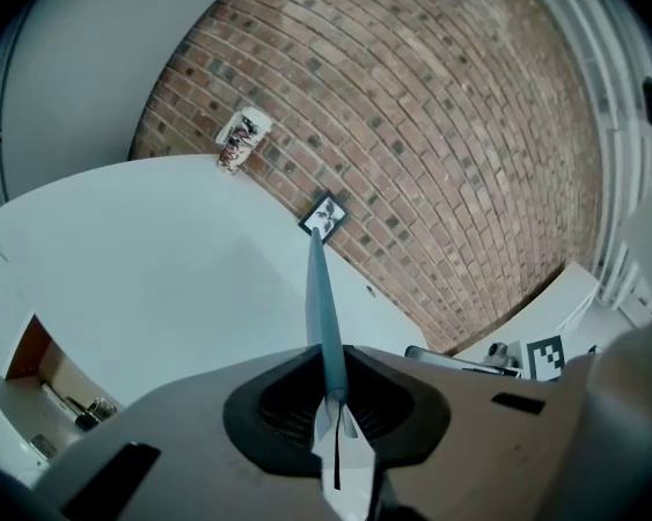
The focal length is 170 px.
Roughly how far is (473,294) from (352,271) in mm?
716

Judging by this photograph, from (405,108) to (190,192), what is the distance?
611 millimetres

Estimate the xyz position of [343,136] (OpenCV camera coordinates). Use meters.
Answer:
(0.051, -0.374, 0.460)

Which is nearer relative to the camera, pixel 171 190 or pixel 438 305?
pixel 171 190

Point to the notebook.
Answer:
[322,306]

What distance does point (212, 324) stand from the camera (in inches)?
7.32

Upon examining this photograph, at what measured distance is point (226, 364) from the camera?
0.168m

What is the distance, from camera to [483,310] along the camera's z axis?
83.5 cm

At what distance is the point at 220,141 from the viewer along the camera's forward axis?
1.265 ft

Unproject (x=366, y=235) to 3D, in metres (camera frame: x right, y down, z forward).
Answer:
(0.149, -0.092, 0.629)

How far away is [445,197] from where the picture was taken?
21.05 inches

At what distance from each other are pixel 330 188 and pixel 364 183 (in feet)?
0.361

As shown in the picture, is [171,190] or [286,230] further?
[286,230]

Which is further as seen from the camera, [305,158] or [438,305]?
[438,305]

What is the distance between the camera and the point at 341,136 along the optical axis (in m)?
0.461

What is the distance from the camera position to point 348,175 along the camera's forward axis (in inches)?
20.54

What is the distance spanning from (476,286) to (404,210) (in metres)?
0.619

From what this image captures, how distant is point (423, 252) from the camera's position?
25.80 inches
